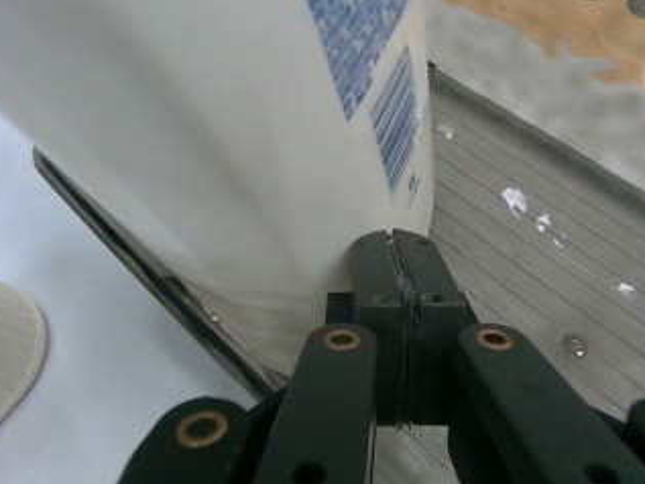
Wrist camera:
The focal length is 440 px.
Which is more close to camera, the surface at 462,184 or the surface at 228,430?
The surface at 228,430 is closer to the camera.
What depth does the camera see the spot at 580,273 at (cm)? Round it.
I'd say 16 centimetres.
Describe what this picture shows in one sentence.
A black robot gripper is up against a large white object with blue printing, with a grey grooved surface littered with white scraps on the right and a pale surface on the left.
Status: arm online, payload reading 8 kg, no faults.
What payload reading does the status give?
The payload reading is 8 kg.
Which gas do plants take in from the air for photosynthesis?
Plants take in carbon dioxide for photosynthesis.
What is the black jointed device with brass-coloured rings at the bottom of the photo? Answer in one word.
Gripper
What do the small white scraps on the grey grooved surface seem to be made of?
They look like torn bits of paper or thin plastic.
